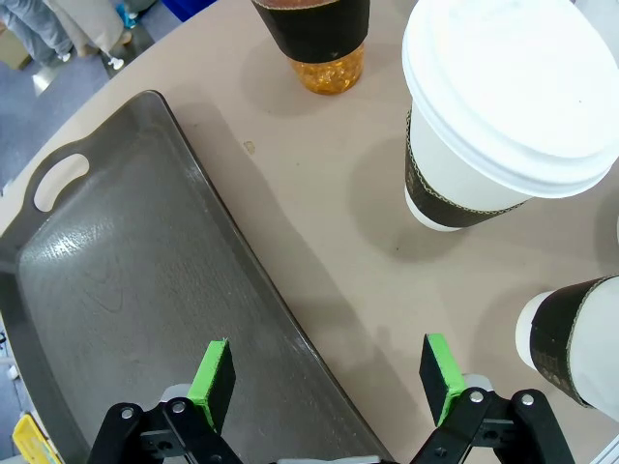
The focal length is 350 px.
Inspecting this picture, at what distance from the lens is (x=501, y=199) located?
116 mm

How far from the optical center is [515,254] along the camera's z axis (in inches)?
8.95

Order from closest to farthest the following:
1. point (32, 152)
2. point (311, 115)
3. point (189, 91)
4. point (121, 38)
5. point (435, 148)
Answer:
point (435, 148) → point (311, 115) → point (189, 91) → point (121, 38) → point (32, 152)

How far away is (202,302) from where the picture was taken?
25.8cm

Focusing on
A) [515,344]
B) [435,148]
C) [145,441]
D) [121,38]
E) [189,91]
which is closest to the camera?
[145,441]

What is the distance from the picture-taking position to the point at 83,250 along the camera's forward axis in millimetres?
287

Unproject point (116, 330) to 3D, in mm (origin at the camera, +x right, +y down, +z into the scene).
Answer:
(-168, 81, 267)

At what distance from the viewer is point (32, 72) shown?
5.256 ft

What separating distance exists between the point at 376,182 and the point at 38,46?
7.289 feet

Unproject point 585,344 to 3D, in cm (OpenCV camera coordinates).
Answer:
(12.7, 4.9, 12.0)

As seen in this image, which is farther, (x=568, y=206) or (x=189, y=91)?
(x=189, y=91)

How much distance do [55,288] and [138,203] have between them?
0.13 metres

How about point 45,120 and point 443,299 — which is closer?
point 443,299

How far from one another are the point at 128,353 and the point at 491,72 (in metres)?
0.31

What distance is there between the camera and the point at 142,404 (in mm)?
251

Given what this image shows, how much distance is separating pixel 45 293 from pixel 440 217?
370 mm

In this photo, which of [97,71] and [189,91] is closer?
[189,91]

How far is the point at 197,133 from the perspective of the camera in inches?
11.22

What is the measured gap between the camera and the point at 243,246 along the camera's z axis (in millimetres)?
240

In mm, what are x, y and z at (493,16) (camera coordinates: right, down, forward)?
(58, -70, 84)

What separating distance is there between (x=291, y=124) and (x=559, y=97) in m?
0.22

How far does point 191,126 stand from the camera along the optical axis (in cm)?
28.8

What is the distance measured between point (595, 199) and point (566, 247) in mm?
55
